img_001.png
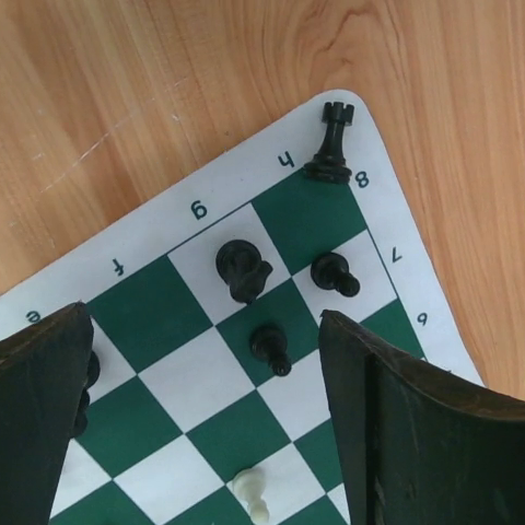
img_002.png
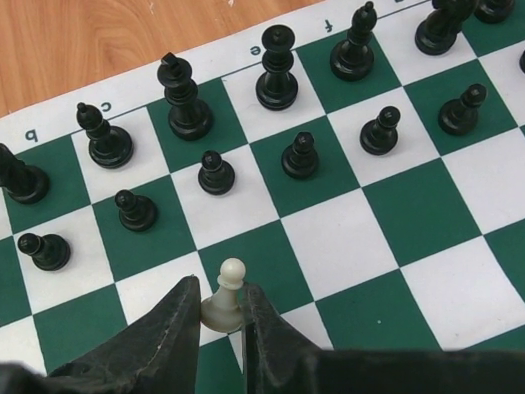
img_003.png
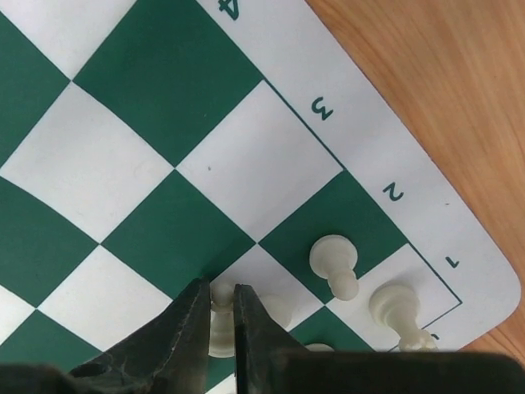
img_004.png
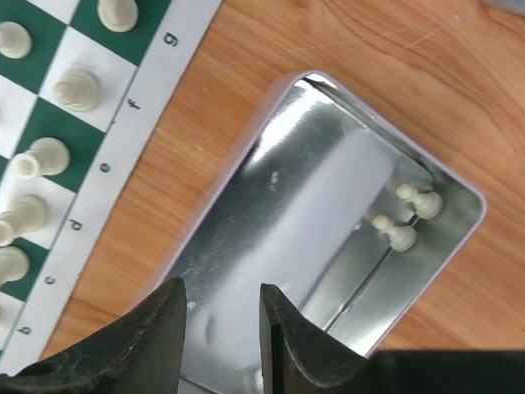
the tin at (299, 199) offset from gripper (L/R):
4.0 cm to the right
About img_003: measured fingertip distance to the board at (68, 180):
6.1 cm
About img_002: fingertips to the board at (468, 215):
10.8 cm
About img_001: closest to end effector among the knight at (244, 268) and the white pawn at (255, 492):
the knight
